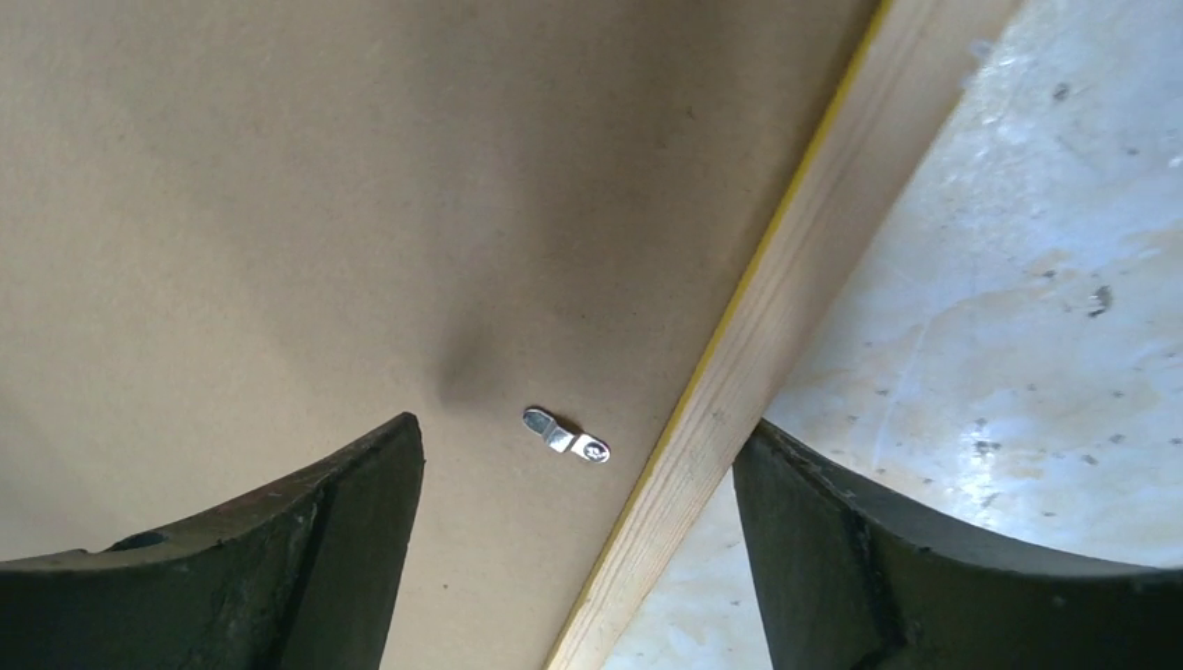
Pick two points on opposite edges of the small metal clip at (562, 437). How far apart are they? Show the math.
True span ≈ 2.5 cm
Opposite edges: (523, 416), (606, 461)
Apparent span = √((606 - 523)² + (461 - 416)²) = 94 px
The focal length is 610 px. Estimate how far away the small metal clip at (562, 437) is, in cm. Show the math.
Distance = focal length × true span / apparent span = 610 × 2.5 / 94 = 16.2 cm
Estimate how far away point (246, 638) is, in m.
0.070
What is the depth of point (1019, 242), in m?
0.110
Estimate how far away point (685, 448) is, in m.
0.151
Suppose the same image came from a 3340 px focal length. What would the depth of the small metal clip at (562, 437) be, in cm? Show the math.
Distance = focal length × true span / apparent span = 3340 × 2.5 / 94 = 88.8 cm
